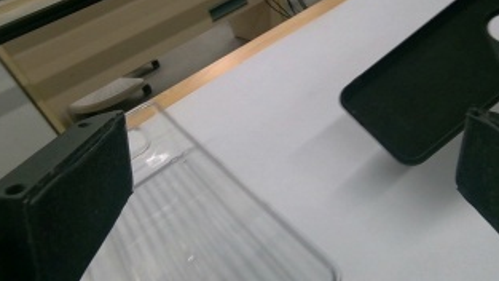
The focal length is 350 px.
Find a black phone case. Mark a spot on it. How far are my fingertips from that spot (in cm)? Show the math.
Where the fingertips would meet: at (289, 121), depth ≈ 11.2 cm
Black phone case: at (443, 74), depth ≈ 24.8 cm
Ahead = object depth - fingertip depth = 24.8 - 11.2 = 13.6 cm
Right of the fingertips ≈ 12.5 cm
Down from the fingertips ≈ -2.6 cm
Distance = √(ahead² + right² + down²) = √(13.6² + 12.5² + (-2.6)²) = 18.7 cm
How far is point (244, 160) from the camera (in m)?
0.344
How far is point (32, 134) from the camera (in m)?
1.306
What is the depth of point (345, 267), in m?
0.227
